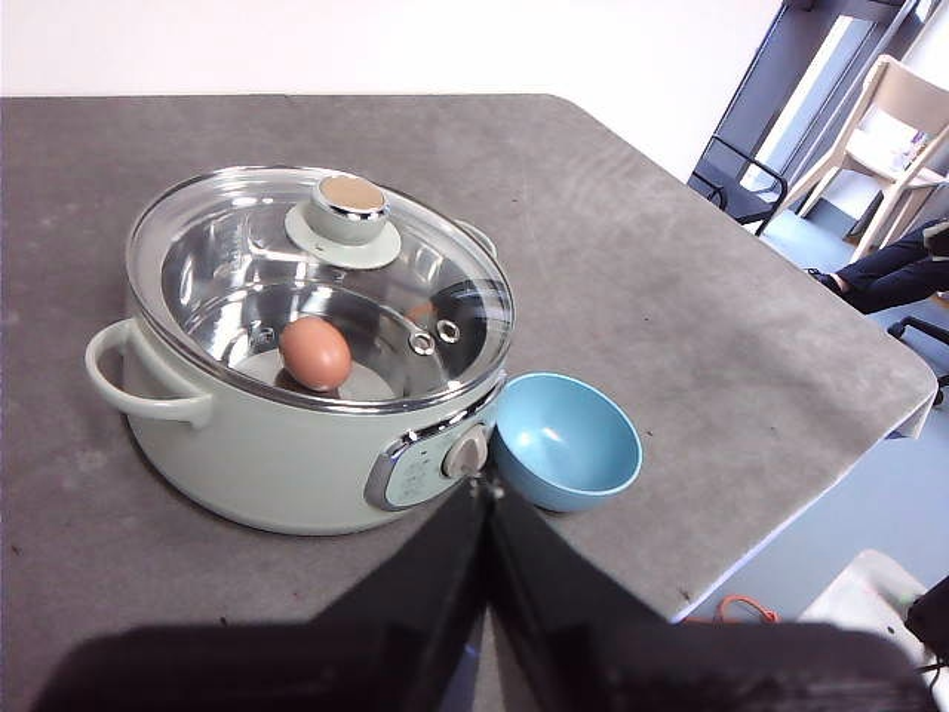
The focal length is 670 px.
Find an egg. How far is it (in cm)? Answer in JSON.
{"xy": [315, 349], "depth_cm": 44.8}
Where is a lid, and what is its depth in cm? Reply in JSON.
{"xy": [245, 251], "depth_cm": 47.2}
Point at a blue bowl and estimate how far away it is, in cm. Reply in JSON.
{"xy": [565, 445], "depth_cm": 55.0}
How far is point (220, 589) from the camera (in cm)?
39.9
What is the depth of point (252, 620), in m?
0.392
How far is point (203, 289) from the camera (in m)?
0.449
